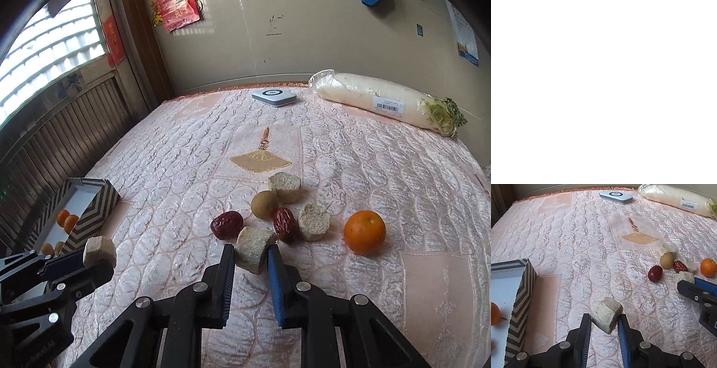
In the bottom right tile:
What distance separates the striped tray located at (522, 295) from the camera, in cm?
15.5 cm

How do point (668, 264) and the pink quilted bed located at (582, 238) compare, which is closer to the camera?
point (668, 264)

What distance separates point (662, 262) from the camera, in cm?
21.1 cm

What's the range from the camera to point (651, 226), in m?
0.299 m

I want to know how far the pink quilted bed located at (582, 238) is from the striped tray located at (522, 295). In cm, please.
15.9 cm

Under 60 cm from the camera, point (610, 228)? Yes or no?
yes

